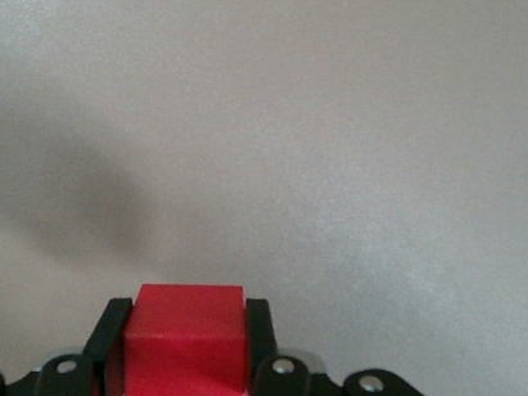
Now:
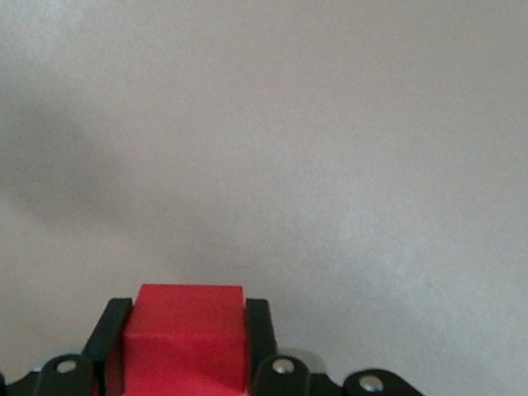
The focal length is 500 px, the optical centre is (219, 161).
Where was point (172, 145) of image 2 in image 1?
[168, 152]
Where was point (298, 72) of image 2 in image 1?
[311, 64]
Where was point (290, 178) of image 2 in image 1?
[304, 186]
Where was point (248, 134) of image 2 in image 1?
[255, 136]
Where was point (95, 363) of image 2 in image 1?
on the gripper
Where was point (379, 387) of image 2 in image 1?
on the gripper
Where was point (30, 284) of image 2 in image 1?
[6, 315]
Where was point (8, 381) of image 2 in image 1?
on the gripper
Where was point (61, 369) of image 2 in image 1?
on the gripper
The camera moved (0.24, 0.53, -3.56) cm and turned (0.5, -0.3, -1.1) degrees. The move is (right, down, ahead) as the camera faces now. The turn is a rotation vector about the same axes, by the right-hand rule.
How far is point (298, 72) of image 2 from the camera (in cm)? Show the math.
Same point in image 1: (311, 64)
Lens distortion: small
With the camera's turn undone = (311, 64) rotated by (-0.5, 0.3, 1.1) degrees = (315, 70)
Disparity in x = 315 − 298 = 17 px
Pixels from centre = 315 − 219 = 96 px
Depth = (focal length × move right − pixels from centre × move ahead) / disparity = (500 × 0.24 − 96 × (-3.56)) / 17 = (120 − (-341.76)) / 17 = 461.76 / 17 = 27.2 cm
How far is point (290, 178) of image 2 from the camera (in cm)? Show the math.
Same point in image 1: (304, 186)
Lens distortion: small
With the camera's turn undone = (304, 186) rotated by (-0.5, 0.3, 1.1) degrees = (306, 192)
Disparity in x = 306 − 290 = 16 px
Pixels from centre = 306 − 219 = 87 px
Depth = (focal length × move right − pixels from centre × move ahead) / disparity = (500 × 0.24 − 87 × (-3.56)) / 16 = (120 − (-309.72)) / 16 = 429.72 / 16 = 26.9 cm
